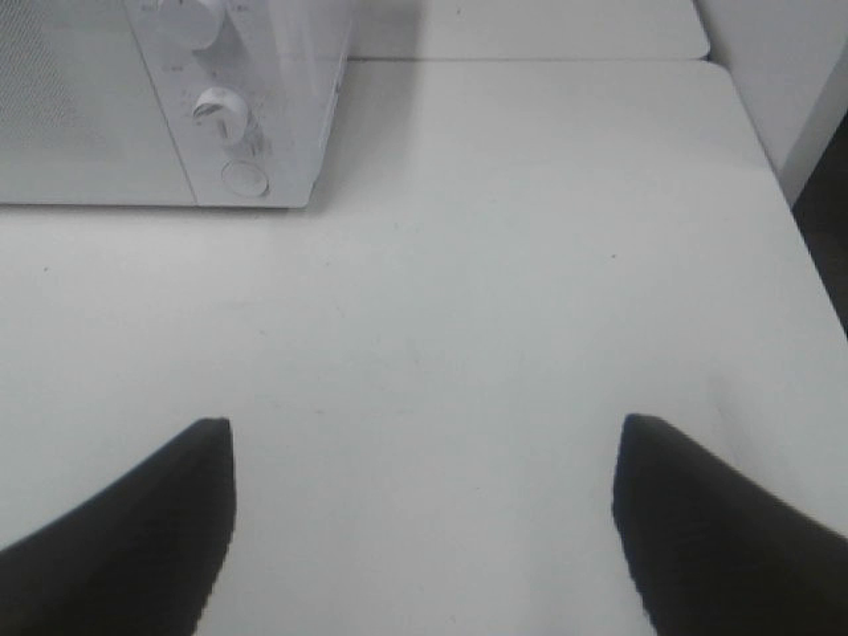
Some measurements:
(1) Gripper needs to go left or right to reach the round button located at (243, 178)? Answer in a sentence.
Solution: Measured against the claw, the round button located at (243, 178) lies left.
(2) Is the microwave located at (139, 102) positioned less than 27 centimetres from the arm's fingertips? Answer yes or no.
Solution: no
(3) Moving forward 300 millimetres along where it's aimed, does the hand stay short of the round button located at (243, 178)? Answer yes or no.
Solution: yes
